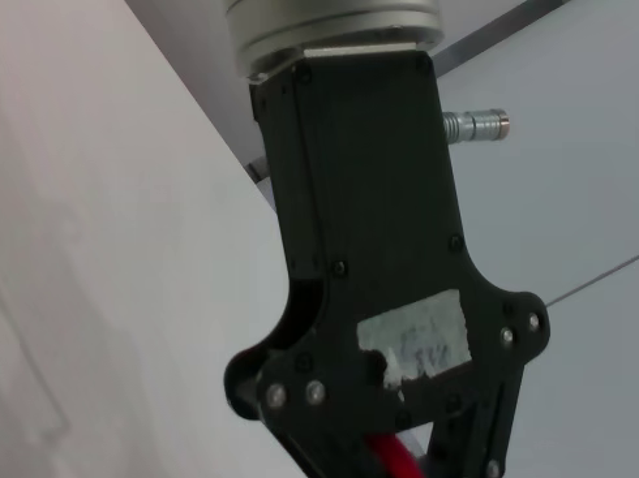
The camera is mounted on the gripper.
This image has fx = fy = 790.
distant one of the spot at (394, 361), the spot at (621, 331) ... the spot at (621, 331)
the spot at (444, 218) camera depth ... 19.0 cm
the spot at (424, 275) compared to the spot at (72, 448), nearer ... the spot at (424, 275)
measured depth of the spot at (318, 397) ... 17.3 cm
true distance the spot at (424, 275) to the spot at (72, 448) ... 14.7 cm
